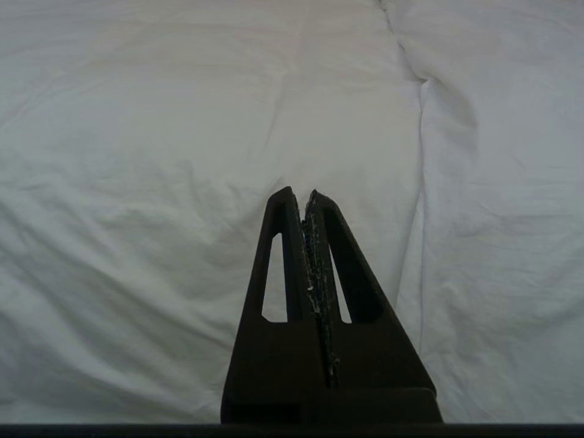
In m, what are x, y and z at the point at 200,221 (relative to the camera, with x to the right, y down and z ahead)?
(-0.097, 0.003, 0.413)

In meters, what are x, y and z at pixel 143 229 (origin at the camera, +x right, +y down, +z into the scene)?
(-0.161, 0.011, 0.417)

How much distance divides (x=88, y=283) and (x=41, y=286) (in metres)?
0.051

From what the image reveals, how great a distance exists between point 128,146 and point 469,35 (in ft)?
1.696

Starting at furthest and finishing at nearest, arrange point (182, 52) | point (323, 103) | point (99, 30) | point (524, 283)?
1. point (99, 30)
2. point (182, 52)
3. point (323, 103)
4. point (524, 283)

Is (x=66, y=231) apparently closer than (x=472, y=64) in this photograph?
Yes

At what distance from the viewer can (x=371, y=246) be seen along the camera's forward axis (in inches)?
15.88

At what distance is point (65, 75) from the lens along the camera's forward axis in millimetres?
521

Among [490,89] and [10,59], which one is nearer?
[490,89]

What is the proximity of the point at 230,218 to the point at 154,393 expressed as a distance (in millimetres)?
217

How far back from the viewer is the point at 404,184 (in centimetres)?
40.3

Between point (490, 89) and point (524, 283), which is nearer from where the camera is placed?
point (524, 283)

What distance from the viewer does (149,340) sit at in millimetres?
436

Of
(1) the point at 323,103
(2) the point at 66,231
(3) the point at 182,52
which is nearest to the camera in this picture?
(2) the point at 66,231

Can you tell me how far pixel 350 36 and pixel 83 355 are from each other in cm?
68.4

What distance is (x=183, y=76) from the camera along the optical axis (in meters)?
0.535

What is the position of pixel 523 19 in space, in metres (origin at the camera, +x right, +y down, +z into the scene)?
(0.375, -0.324, 0.647)

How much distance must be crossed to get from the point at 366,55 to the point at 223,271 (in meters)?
0.445

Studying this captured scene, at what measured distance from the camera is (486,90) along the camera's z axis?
432mm

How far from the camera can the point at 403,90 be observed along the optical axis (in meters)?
0.517

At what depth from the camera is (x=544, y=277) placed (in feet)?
1.172

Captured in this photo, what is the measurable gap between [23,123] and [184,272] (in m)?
0.262

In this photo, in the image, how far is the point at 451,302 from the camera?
38.0 cm
